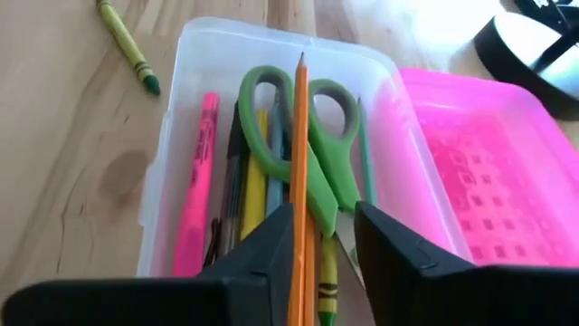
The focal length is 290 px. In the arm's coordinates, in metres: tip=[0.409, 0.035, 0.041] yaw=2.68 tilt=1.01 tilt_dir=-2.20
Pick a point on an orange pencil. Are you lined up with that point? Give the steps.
Orange pencil: at (297, 181)
Going straight down, the gripper lands at: (305, 236)
Offset right in the picture ≈ -0.008 m
Offset up in the picture ≈ 0.018 m
Picture right, in the arm's axes = (cos(yaw), sin(yaw)) = (cos(2.68), sin(2.68)) = (-0.895, 0.445)
Picture up, in the arm's axes = (-sin(yaw), cos(yaw)) = (-0.445, -0.895)
Move = offset right · picture right + offset up · picture up = -0.008 · (-0.895, 0.445) + 0.018 · (-0.445, -0.895) = (-0.001, -0.020) m
Goal = tip + move = (0.409, 0.035) + (-0.001, -0.020) = (0.408, 0.015) m
Length of the move = √((-0.001)² + (-0.020)²) = 0.02002 m
Lined up (within 0.02 m)? 0.02002 ≥ 0.02, so no
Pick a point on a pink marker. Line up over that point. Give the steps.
Pink marker: at (195, 189)
Going straight down, the gripper lands at: (305, 236)
Offset right in the picture ≈ -0.050 m
Offset up in the picture ≈ 0.021 m
Picture right, in the arm's axes = (cos(yaw), sin(yaw)) = (cos(2.68), sin(2.68)) = (-0.895, 0.445)
Picture up, in the arm's axes = (-sin(yaw), cos(yaw)) = (-0.445, -0.895)
Move = offset right · picture right + offset up · picture up = -0.050 · (-0.895, 0.445) + 0.021 · (-0.445, -0.895) = (0.035, -0.041) m
Goal = tip + move = (0.409, 0.035) + (0.035, -0.041) = (0.444, -0.006) m
Length of the move = √(0.035² + (-0.041)²) = 0.054 m
Lined up to begin with (within 0.02 m)? 0.054 ≥ 0.02, so no
